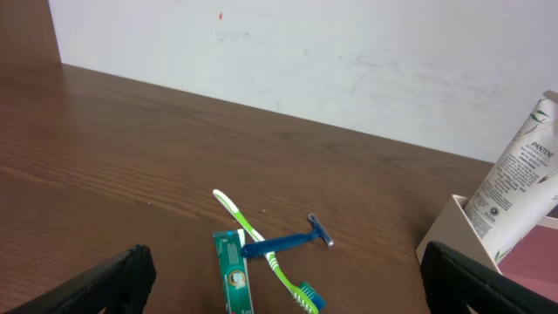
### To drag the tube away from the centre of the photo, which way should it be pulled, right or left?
right

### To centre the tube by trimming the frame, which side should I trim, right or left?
left

